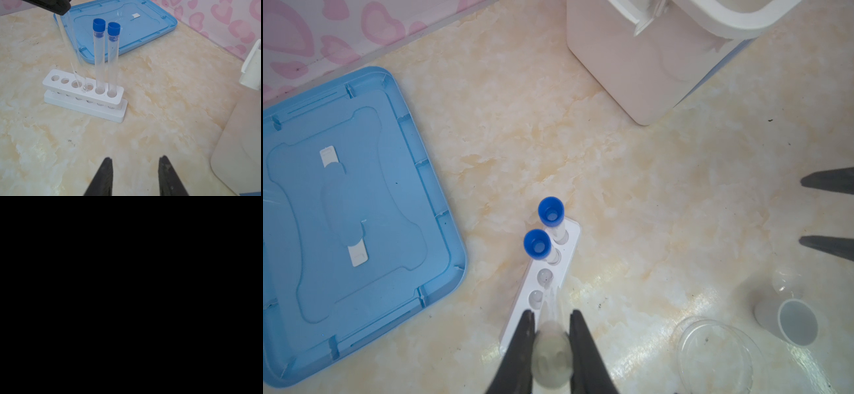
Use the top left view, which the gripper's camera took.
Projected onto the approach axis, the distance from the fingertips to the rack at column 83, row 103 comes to 17.4 centimeters.
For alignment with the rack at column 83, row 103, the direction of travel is left.
